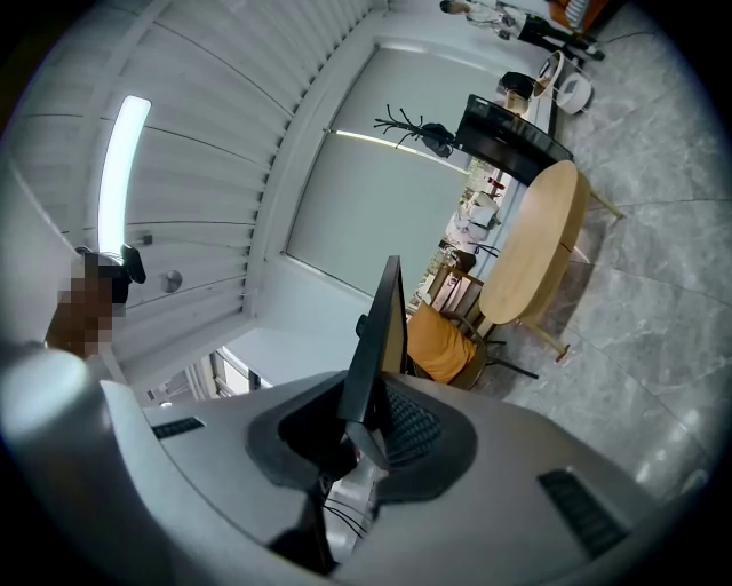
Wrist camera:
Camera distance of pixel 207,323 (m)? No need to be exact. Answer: 1.80
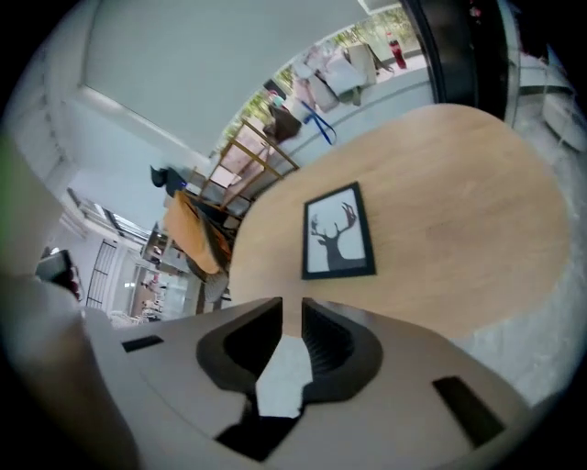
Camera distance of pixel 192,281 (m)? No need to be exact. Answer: 1.61
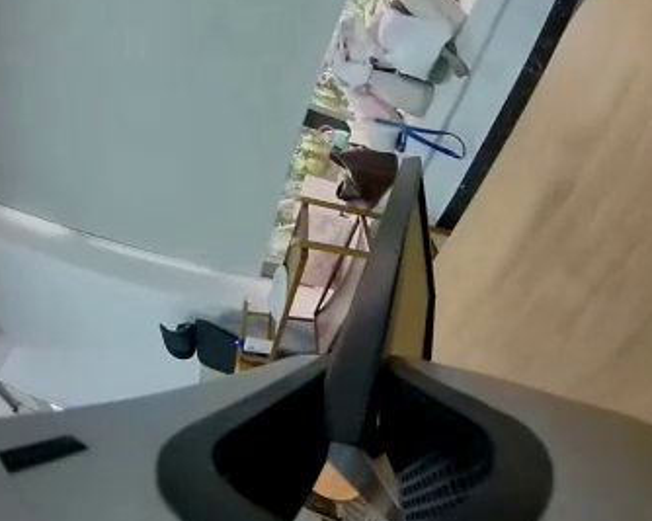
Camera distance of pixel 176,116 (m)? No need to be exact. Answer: 1.08
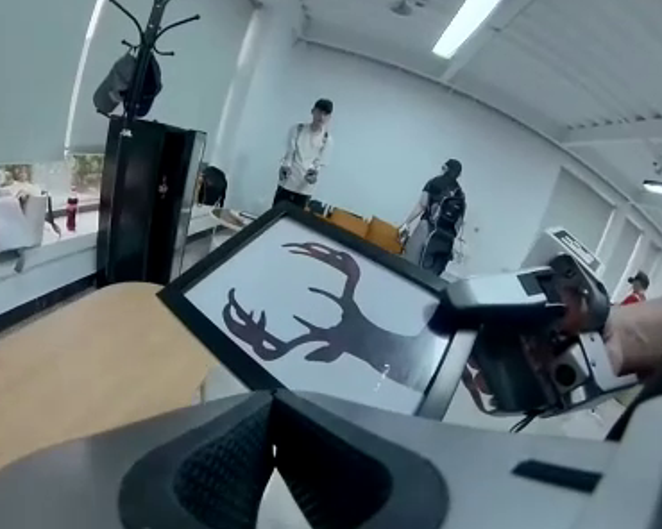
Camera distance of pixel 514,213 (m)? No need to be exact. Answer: 3.54
